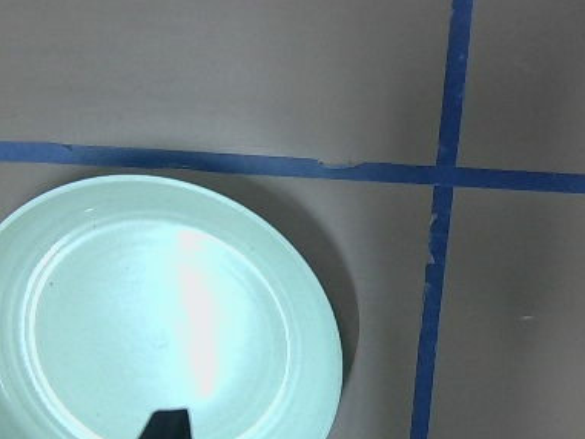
Operator: Taking 880 mm as the threshold, is pixel 217,192 beyond it from the camera?
Robot: no
Operator: Taking 700 mm as the threshold, is pixel 570,154 beyond it from the camera?
Robot: no
Operator: Taking 200 mm as the threshold, is pixel 37,9 beyond it from the camera?
Robot: yes
